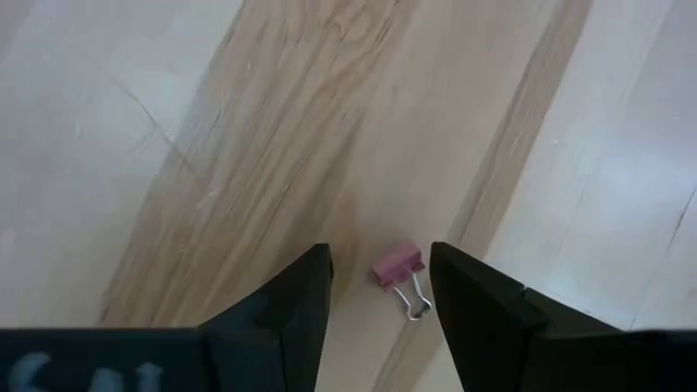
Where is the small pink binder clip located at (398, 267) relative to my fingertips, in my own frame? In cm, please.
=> 0.5 centimeters to the right, 0.3 centimeters down and 0.1 centimeters forward in the hand's frame.
